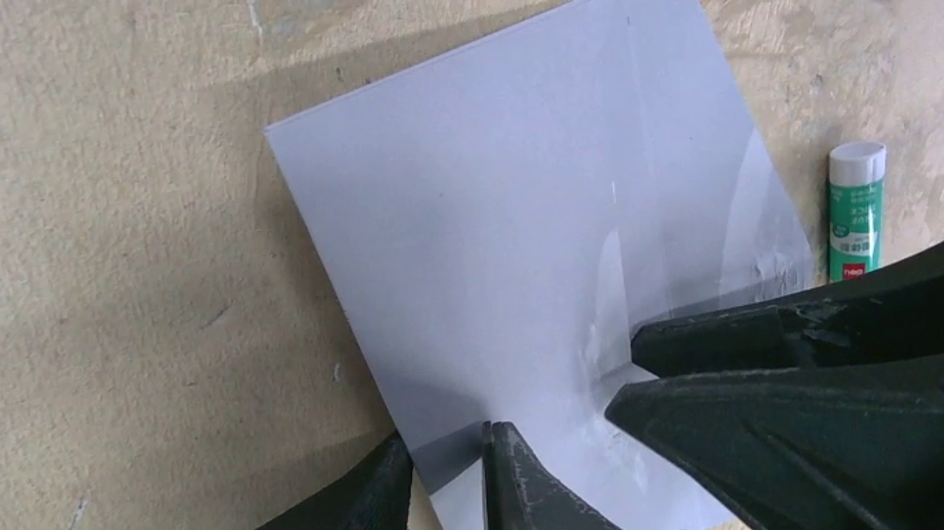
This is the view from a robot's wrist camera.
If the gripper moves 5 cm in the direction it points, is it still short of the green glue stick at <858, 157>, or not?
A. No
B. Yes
B.
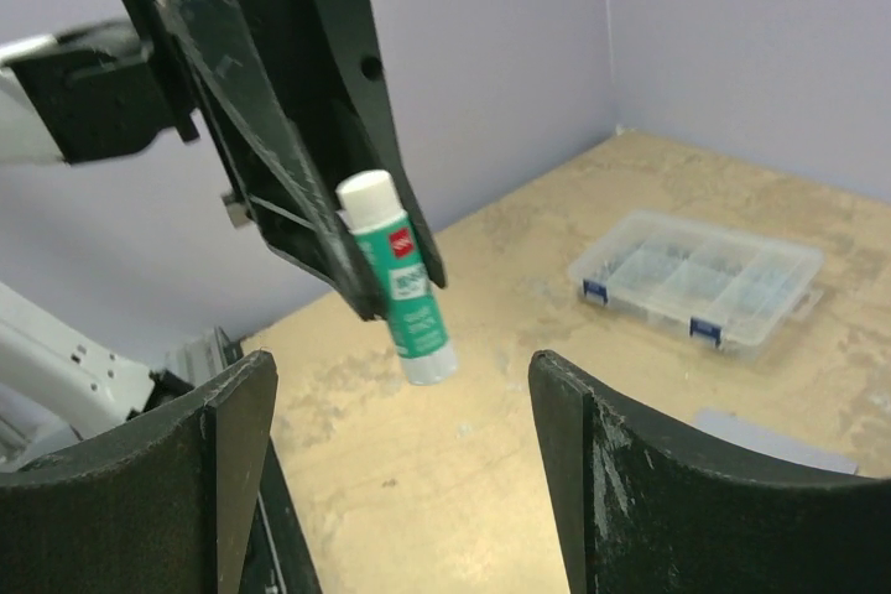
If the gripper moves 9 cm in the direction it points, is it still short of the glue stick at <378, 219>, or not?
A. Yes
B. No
B.
